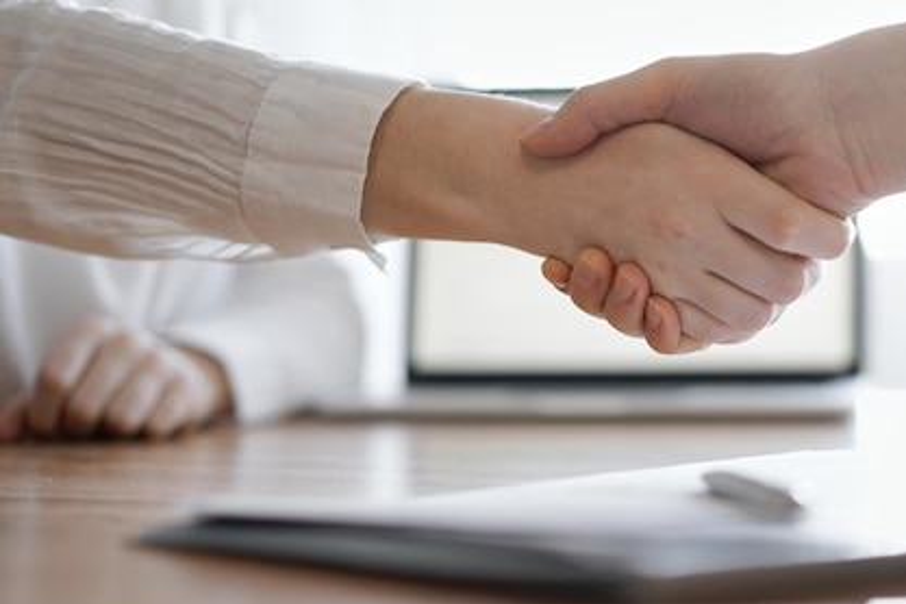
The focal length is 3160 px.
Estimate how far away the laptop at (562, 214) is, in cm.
164.1
